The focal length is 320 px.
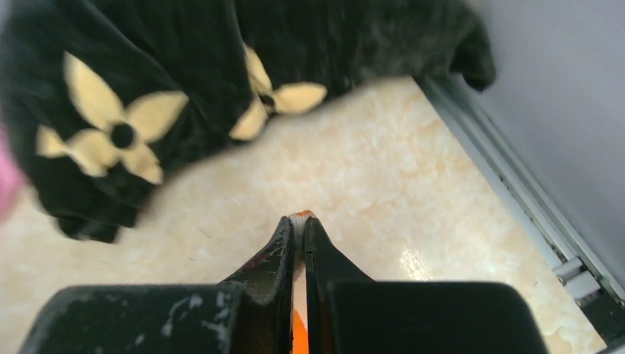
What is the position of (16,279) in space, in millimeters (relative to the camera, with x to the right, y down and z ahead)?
(-435, 151, 467)

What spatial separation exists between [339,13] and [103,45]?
0.831ft

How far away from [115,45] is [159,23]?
0.169 feet

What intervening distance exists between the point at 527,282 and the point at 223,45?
0.444m

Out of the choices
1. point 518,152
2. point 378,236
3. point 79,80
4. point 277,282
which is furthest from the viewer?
point 518,152

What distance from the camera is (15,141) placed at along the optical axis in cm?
35.6

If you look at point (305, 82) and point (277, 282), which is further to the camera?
point (305, 82)

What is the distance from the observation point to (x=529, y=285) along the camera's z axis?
37.6 cm

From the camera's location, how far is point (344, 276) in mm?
82

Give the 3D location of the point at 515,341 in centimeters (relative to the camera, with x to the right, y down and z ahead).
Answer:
(1.9, 1.6, 3.0)

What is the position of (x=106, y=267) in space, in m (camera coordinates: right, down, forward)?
(-0.294, 0.130, 0.455)

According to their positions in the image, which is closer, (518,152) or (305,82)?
(305,82)

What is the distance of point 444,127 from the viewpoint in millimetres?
449

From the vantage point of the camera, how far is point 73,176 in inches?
14.51

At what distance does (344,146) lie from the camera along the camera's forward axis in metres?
0.462

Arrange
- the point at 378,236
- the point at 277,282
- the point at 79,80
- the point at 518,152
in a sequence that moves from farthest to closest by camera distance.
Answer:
the point at 518,152, the point at 378,236, the point at 79,80, the point at 277,282

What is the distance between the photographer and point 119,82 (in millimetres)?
344

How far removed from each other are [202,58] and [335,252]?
32.4 centimetres

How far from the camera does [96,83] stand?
340 mm

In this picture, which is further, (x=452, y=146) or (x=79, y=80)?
(x=452, y=146)

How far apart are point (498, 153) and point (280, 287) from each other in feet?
1.534

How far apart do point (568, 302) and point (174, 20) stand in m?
0.539

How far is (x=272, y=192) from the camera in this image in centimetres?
45.5
